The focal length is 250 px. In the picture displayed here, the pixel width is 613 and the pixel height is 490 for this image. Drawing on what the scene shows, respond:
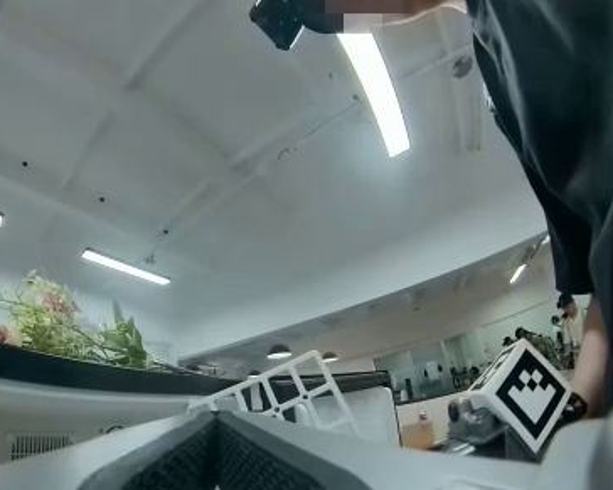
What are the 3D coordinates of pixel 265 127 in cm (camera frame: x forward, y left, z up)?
(283.8, 40.9, 135.0)

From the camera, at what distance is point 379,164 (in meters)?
3.422

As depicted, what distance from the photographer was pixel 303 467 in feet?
0.188

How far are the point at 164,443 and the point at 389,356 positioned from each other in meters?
5.070

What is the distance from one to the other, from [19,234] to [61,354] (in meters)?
4.627

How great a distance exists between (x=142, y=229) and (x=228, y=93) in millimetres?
2419

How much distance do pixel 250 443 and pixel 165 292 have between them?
5.246 meters

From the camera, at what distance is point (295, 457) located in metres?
0.063

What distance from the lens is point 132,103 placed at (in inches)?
81.76

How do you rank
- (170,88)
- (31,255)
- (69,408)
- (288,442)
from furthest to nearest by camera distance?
(31,255) > (170,88) > (69,408) > (288,442)

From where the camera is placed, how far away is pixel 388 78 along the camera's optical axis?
68.22 inches

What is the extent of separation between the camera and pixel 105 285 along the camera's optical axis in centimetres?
350.4

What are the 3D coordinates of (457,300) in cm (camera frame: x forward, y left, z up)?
(454.9, -277.2, -89.7)

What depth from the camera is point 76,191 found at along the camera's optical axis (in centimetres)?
245.6

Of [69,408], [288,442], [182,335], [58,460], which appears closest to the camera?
[58,460]

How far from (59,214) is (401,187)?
4813mm

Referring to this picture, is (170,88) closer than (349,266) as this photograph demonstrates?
Yes

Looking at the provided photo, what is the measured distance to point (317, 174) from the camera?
342.8 centimetres

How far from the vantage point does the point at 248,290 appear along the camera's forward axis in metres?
4.249

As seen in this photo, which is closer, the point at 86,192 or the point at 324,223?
the point at 86,192

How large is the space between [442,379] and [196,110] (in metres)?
5.439

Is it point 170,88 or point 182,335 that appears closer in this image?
point 170,88

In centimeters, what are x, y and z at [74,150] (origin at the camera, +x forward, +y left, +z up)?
(210.1, 250.7, 124.6)
